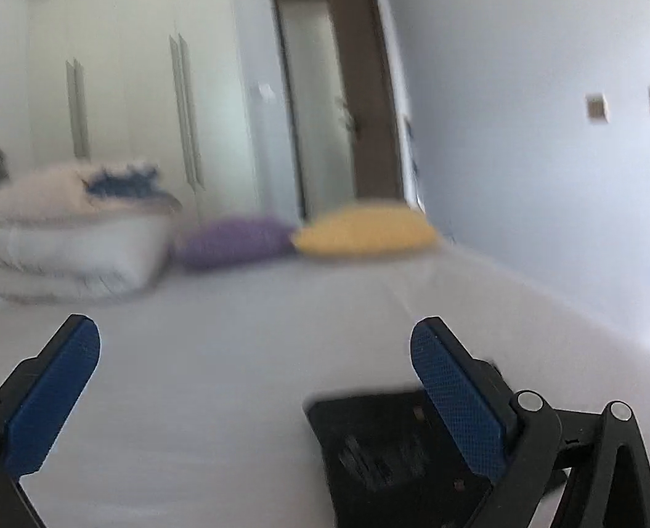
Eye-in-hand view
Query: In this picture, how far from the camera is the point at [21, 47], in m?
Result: 1.869 m
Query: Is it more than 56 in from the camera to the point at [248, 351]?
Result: no
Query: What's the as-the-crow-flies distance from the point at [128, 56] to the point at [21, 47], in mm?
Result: 965 mm
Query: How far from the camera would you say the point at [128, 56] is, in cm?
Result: 219.0 cm
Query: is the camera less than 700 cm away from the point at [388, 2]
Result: yes
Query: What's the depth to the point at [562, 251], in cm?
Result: 169.5 cm
